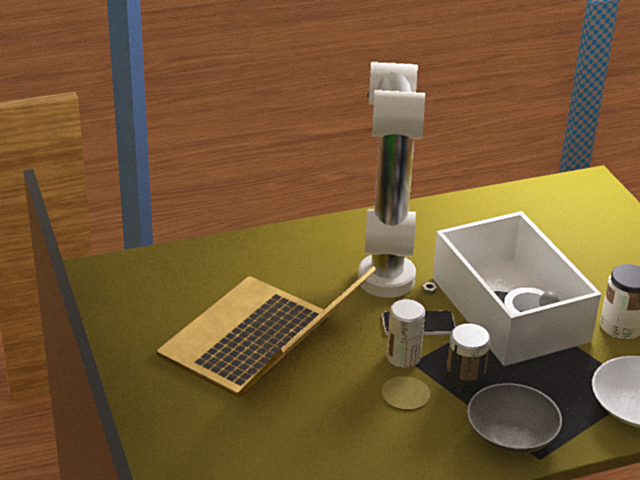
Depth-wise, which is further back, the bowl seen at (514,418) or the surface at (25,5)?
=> surface at (25,5)
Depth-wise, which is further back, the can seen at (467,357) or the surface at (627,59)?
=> surface at (627,59)
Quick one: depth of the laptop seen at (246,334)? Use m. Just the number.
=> 2.56
